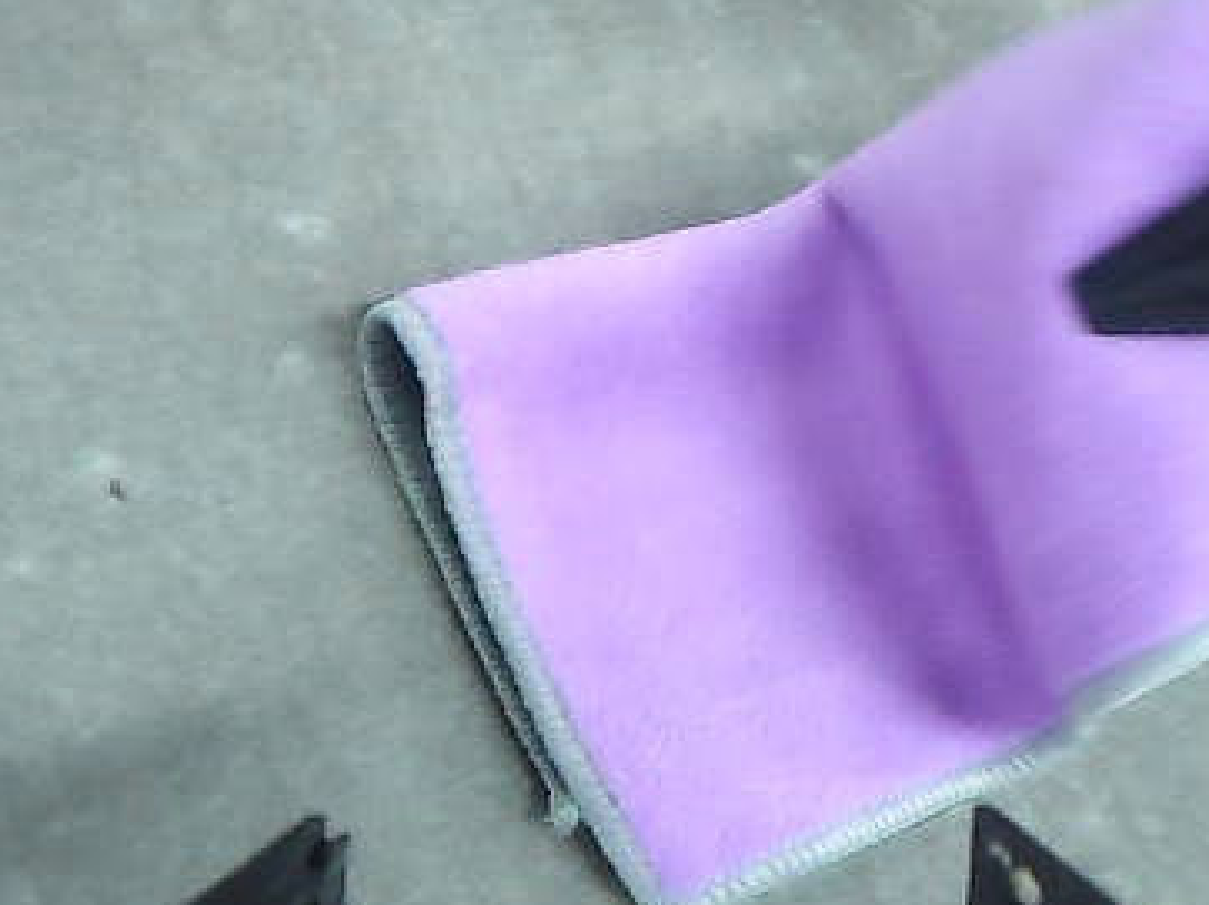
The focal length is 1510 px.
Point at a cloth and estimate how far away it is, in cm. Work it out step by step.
Location: (803, 515)
Opposite edges: (815, 183), (1049, 741)
Apparent size = √((1049 - 815)² + (741 - 183)²) = 605 px
Actual size ≈ 12.8 cm
Depth = focal length × actual size / apparent size = 1510 × 12.8 / 605 = 31.9 cm
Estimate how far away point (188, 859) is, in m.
0.251
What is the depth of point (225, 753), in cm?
26.1
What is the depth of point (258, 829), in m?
0.258
